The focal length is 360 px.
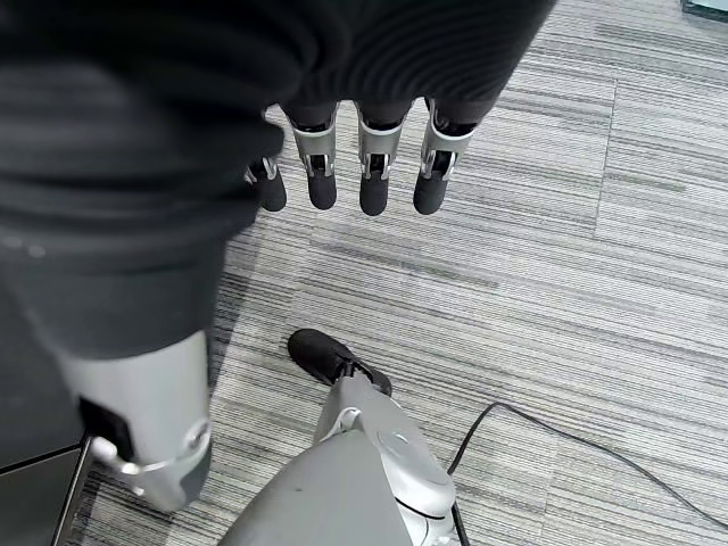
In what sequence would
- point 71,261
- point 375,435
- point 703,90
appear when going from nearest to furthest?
point 71,261 < point 375,435 < point 703,90

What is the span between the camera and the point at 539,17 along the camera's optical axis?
0.066m

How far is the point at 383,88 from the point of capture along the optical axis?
7.6 centimetres

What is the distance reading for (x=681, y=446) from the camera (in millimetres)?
523

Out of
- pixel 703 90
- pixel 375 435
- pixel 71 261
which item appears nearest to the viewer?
pixel 71 261

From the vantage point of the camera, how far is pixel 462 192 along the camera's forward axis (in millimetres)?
619

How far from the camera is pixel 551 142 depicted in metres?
0.618

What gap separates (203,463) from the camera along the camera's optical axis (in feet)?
0.308

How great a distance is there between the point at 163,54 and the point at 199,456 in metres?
0.086

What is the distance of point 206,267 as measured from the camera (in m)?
0.072

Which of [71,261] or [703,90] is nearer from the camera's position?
[71,261]

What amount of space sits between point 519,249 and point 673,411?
0.326 m

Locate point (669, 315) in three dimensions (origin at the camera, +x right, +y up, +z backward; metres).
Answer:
(0.499, -0.038, -0.555)

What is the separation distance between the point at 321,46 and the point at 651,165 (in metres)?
0.752

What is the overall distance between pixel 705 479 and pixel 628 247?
1.175 feet

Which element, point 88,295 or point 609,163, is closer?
point 88,295

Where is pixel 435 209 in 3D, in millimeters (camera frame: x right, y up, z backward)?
(43, 40, -176)

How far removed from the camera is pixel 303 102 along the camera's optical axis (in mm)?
82

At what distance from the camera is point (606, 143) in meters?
0.607

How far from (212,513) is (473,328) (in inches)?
19.80

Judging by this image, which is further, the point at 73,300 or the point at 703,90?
the point at 703,90

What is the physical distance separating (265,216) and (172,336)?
1.995 ft

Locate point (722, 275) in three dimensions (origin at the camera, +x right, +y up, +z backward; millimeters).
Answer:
(589, 24, -557)
